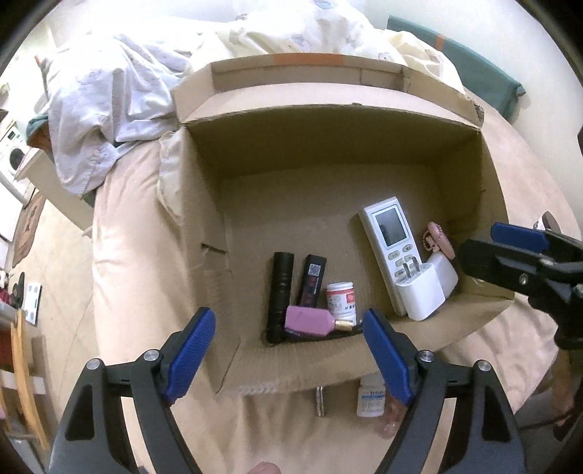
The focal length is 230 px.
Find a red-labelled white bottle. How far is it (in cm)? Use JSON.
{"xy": [340, 297], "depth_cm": 19.9}
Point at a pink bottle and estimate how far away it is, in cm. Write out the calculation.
Location: (313, 321)
Opposite edges: (285, 318), (353, 326)
Size in the image = sqrt((353 - 285)^2 + (326 - 318)^2) = 68 px
Physical size: about 6.1 cm
Depth = focal length * physical size / size in the image = 230 * 6.1 / 68 = 20.6 cm
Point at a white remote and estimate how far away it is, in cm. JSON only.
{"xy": [390, 237], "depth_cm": 21.1}
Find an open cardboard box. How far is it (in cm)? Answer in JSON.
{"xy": [328, 145], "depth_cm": 19.0}
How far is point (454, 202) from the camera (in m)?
0.217
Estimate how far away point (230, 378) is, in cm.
13.3
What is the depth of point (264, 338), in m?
0.208
